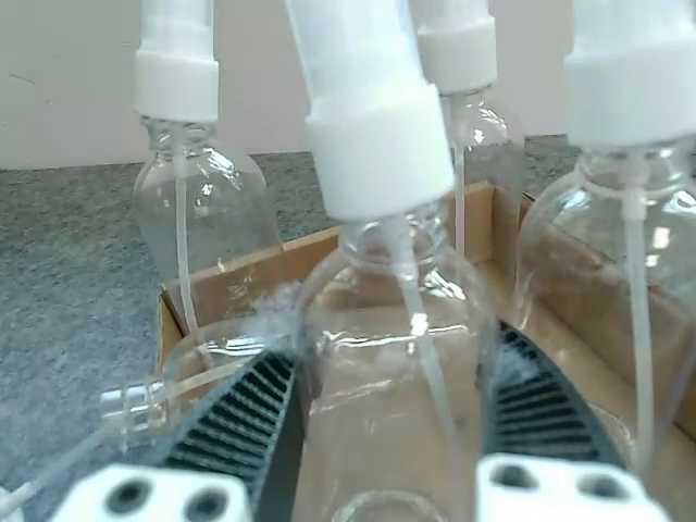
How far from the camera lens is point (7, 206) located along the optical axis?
36.9 cm

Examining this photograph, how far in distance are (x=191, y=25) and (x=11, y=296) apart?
230mm

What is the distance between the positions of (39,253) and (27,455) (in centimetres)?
15.7

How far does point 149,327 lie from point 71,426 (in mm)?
55

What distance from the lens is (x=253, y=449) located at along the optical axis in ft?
0.295

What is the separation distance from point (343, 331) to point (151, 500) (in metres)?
0.045

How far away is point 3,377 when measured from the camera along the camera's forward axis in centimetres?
22.5

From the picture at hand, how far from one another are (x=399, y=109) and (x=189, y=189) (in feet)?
0.259

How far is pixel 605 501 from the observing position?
0.232 ft

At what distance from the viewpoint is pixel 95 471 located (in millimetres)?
180

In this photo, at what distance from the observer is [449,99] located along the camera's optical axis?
136 millimetres

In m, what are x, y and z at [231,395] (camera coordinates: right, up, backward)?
(-0.023, -0.027, -0.097)

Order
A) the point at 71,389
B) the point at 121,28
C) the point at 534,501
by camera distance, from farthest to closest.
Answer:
the point at 121,28 > the point at 71,389 > the point at 534,501

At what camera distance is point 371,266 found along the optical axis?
97 millimetres

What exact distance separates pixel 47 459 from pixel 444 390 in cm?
16.8

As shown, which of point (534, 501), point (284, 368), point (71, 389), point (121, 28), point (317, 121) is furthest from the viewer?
point (121, 28)

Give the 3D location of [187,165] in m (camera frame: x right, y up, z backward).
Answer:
(-0.044, 0.026, -0.137)

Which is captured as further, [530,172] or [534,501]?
[530,172]

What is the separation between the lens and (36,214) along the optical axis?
1.152 feet

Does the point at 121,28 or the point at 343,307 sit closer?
the point at 343,307

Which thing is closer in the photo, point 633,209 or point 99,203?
point 633,209

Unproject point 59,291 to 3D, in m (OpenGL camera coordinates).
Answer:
(-0.160, -0.018, -0.273)

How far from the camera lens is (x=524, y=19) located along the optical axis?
0.999 ft
